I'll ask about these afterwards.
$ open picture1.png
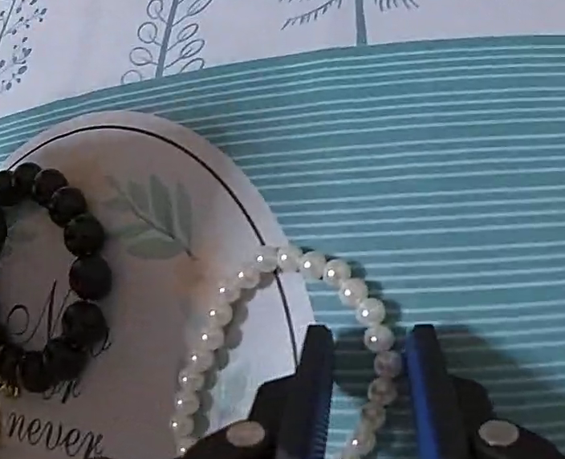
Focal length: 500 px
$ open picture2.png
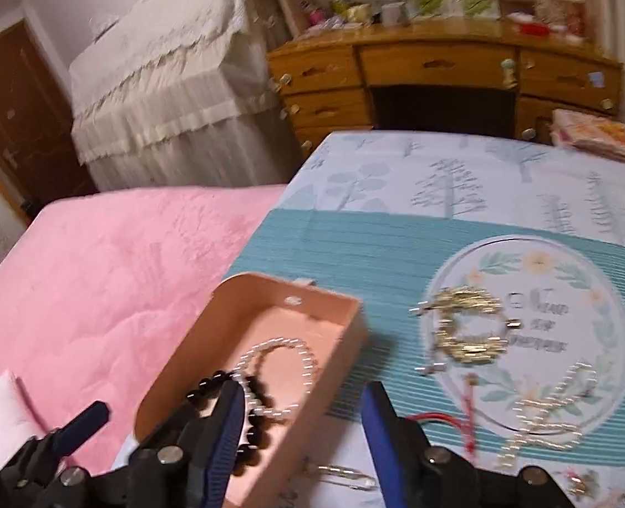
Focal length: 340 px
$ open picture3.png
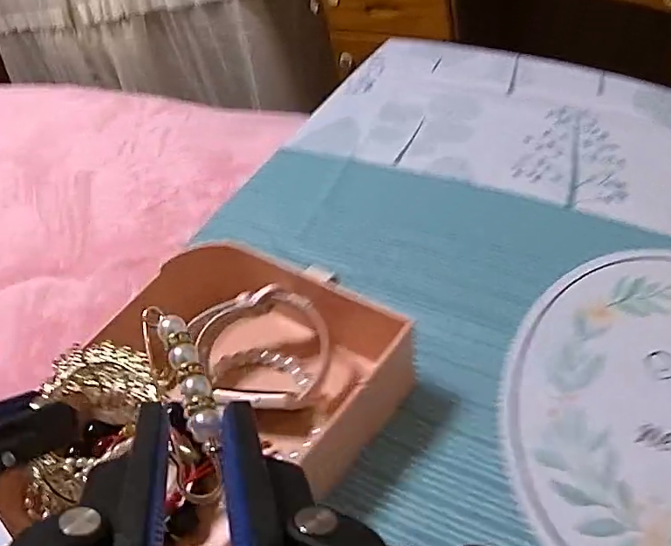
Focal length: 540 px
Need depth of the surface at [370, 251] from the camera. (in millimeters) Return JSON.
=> {"value_mm": 323}
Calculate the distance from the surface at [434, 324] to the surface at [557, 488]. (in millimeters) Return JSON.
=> {"value_mm": 108}
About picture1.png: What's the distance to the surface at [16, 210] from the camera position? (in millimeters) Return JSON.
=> {"value_mm": 192}
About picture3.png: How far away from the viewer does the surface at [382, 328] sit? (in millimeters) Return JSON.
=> {"value_mm": 232}
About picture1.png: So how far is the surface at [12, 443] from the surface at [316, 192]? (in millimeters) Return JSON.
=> {"value_mm": 157}
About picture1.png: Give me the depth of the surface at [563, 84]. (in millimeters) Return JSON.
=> {"value_mm": 131}
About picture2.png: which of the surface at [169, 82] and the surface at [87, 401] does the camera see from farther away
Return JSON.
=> {"value": "surface at [169, 82]"}
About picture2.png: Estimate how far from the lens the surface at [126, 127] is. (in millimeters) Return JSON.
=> {"value_mm": 1495}
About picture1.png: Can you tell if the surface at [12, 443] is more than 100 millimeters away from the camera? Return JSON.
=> {"value": true}
